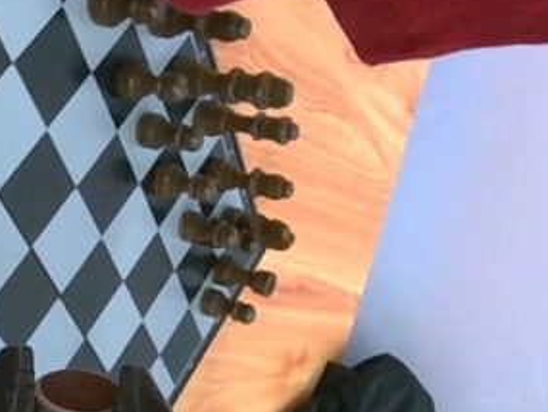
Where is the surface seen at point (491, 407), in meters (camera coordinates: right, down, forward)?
(0.181, 0.174, 0.758)

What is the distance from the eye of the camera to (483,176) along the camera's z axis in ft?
2.571

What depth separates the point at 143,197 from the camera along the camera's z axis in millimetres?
370

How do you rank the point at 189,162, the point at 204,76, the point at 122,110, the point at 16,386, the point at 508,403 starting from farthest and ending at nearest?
the point at 508,403, the point at 189,162, the point at 204,76, the point at 122,110, the point at 16,386

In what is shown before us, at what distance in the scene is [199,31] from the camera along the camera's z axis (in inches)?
13.37

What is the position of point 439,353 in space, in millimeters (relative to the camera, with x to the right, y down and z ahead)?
(141, 132, 777)

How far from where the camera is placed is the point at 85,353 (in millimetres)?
355

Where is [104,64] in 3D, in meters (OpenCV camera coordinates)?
(-0.067, -0.056, 0.325)

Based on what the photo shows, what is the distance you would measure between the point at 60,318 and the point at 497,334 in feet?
1.683

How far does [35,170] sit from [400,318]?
1.784 ft

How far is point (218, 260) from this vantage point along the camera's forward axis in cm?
45.1

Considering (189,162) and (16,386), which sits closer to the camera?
(16,386)

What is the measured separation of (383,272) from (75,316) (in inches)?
19.50

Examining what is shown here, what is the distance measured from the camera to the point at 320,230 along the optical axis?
0.627 m

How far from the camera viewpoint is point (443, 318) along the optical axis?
78.1 cm

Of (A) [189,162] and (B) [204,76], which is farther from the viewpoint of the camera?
(A) [189,162]

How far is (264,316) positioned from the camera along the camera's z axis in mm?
571

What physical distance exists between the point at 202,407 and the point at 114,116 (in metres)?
0.241

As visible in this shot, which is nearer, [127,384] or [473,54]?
[127,384]

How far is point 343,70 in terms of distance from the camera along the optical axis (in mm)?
591

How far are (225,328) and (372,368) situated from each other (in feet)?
0.774

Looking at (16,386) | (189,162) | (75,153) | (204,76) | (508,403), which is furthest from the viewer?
(508,403)

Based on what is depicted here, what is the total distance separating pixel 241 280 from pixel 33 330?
0.496ft
